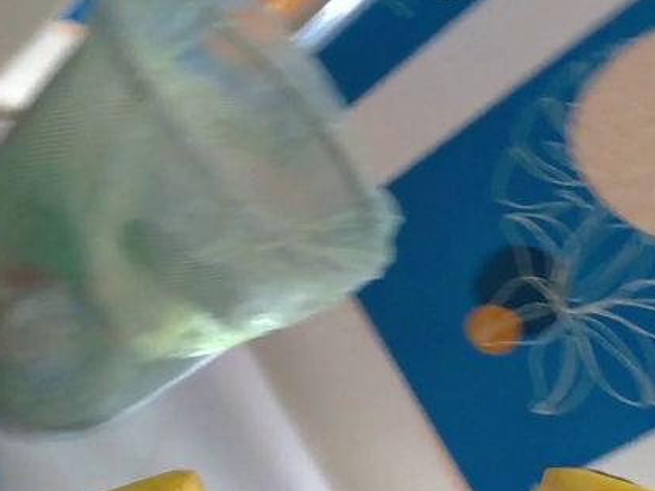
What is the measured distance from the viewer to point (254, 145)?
0.575 m

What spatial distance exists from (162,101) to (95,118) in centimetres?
3.9

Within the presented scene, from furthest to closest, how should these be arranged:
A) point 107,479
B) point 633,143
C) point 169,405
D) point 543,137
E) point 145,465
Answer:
point 543,137, point 633,143, point 169,405, point 145,465, point 107,479

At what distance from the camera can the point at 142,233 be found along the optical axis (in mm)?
346

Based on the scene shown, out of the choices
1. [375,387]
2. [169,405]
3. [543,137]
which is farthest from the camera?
[375,387]

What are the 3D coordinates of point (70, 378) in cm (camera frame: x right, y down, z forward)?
(-17.7, 9.2, 43.0)

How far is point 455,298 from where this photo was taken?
752 millimetres

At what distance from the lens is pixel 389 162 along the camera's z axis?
0.795m

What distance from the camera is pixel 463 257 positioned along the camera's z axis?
74.9cm

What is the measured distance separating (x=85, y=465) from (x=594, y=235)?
562 mm

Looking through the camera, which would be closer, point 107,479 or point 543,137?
point 107,479

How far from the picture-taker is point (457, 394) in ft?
2.451

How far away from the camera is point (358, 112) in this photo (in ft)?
2.672

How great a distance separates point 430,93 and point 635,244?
0.994ft

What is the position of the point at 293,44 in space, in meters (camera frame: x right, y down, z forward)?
(-0.030, -0.181, 0.567)

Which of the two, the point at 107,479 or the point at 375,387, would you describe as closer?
the point at 107,479

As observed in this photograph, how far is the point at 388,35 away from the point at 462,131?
0.530ft

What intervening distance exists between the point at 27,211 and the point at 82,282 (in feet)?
0.180

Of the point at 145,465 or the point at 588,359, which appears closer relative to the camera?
the point at 145,465

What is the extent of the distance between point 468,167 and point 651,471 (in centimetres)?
40.3

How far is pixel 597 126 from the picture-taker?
27.03 inches

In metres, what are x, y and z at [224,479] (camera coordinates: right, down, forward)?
(-0.102, 0.233, 0.612)

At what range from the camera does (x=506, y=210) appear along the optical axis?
729 millimetres
